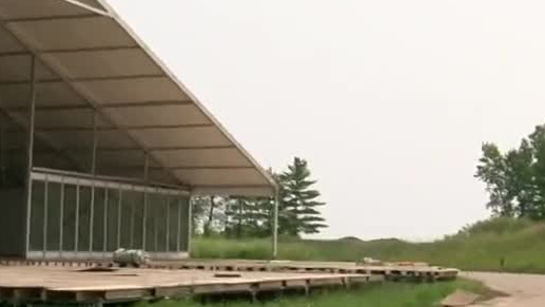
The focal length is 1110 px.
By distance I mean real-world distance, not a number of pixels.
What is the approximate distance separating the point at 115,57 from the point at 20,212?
7342mm

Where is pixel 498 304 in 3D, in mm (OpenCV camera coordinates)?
(5943, 3978, 28878)

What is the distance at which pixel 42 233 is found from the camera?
123 feet

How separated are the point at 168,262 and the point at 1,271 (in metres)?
15.0

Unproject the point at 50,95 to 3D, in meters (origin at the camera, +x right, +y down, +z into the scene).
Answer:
(-7.05, -1.82, 37.10)

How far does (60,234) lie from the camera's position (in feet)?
125

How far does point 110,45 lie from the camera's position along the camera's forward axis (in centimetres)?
3318

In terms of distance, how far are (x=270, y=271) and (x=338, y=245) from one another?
45171 millimetres

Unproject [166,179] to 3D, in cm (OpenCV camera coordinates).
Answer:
(-403, 104, 4360)

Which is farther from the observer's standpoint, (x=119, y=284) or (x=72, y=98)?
(x=72, y=98)

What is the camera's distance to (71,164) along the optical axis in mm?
40780

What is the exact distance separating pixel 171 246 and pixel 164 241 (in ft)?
2.01

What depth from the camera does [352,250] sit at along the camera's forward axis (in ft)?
231

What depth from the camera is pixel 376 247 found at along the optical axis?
77258mm

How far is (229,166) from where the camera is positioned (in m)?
41.7

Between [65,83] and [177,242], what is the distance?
411 inches

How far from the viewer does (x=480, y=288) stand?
34.3m

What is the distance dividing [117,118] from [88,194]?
119 inches

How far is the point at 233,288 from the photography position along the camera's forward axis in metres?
22.7

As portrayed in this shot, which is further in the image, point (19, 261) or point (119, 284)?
point (19, 261)
